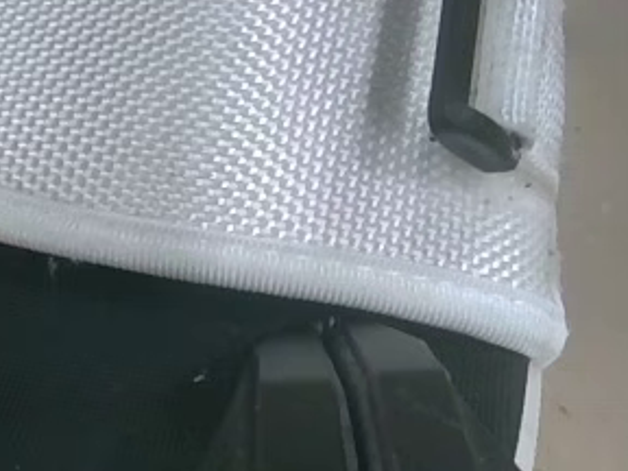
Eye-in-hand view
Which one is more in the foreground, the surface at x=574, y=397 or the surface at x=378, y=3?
surface at x=378, y=3
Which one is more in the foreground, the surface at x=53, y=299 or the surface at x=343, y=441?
surface at x=343, y=441
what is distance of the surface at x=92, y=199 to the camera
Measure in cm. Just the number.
9.4
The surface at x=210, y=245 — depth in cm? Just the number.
9.2
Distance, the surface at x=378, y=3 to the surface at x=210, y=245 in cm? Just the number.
3.6
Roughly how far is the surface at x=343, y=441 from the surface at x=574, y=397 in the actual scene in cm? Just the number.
7.3
